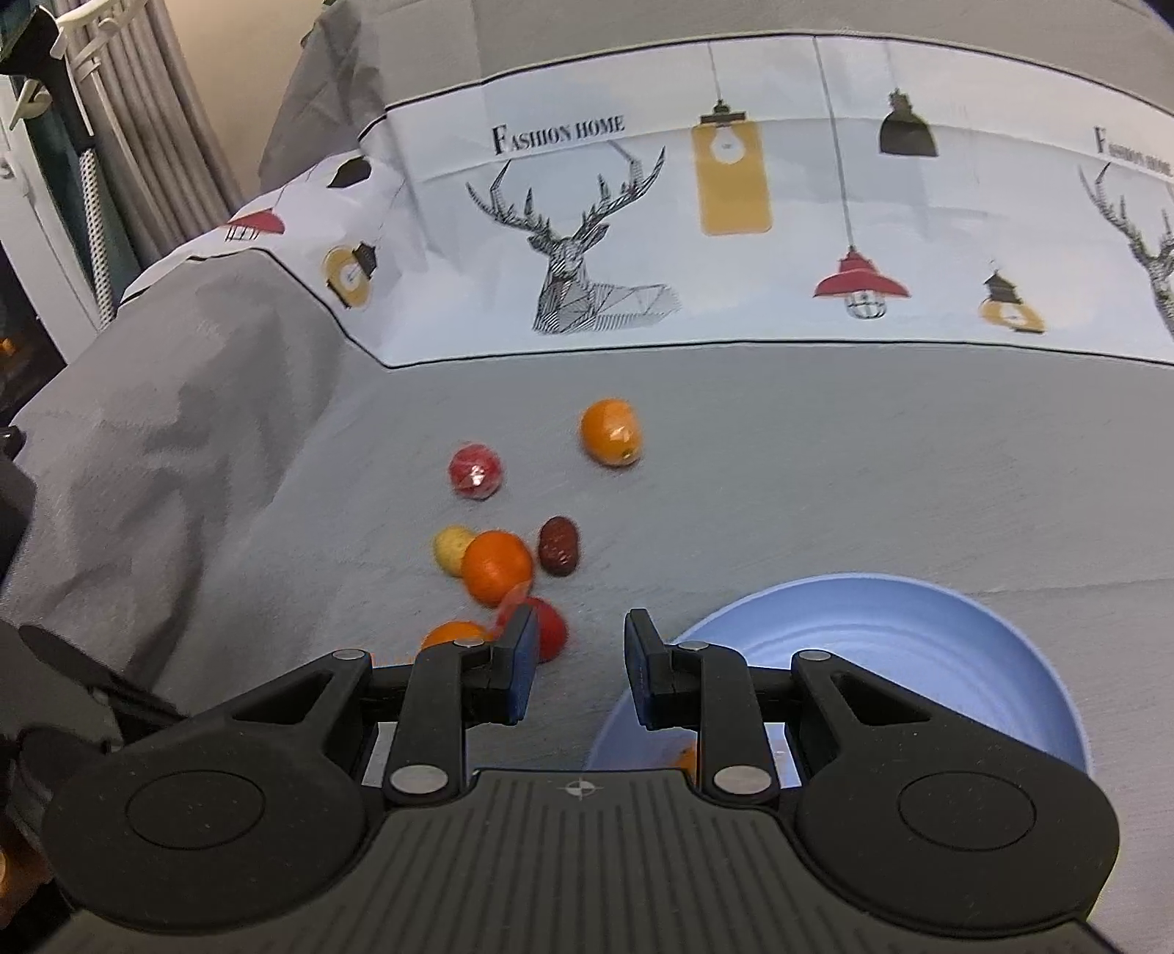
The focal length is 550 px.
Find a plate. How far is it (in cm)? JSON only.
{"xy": [919, 634], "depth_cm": 19.2}
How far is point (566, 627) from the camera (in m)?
0.240
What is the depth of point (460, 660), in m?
0.096
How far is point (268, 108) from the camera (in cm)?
64.2
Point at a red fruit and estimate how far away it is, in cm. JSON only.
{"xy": [475, 468], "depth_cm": 31.1}
